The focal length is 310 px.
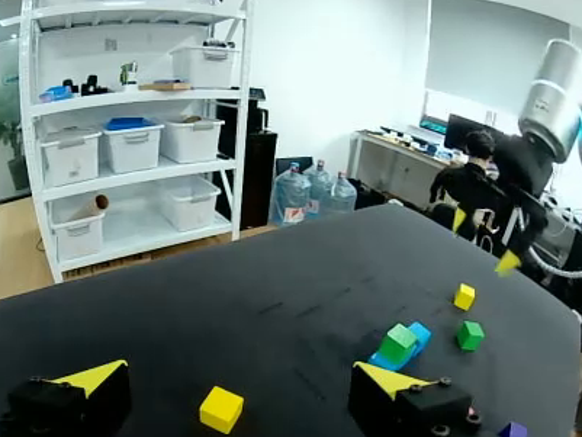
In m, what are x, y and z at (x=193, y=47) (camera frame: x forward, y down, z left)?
(1.269, -0.850, 0.429)

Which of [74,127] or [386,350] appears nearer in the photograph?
[386,350]

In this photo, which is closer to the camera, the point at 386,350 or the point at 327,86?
the point at 386,350

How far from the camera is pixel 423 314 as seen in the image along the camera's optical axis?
0.442m

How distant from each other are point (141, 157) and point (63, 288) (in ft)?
3.733

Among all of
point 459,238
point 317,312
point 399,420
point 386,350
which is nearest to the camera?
point 399,420

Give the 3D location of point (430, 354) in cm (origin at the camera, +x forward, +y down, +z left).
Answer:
(36.0, 17.7, -19.9)

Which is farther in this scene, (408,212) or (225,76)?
(225,76)

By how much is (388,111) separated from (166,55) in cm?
239.3

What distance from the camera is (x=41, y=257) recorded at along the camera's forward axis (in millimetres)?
1446

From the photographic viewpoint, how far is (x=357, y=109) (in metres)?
2.870

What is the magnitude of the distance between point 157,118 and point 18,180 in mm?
1902

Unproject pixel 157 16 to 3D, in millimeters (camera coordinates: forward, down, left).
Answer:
(1304, -1148, 663)

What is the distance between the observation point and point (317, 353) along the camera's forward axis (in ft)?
1.121

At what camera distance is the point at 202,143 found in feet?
5.085

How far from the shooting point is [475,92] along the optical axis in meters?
2.532

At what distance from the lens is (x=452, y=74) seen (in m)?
2.678

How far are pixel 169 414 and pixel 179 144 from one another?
1440mm

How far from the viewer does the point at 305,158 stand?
270.4cm

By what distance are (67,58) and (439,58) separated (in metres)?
3.334

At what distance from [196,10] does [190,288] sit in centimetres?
150.8

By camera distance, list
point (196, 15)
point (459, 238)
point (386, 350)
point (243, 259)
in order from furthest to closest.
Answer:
point (196, 15), point (459, 238), point (243, 259), point (386, 350)

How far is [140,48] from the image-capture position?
57.24 inches
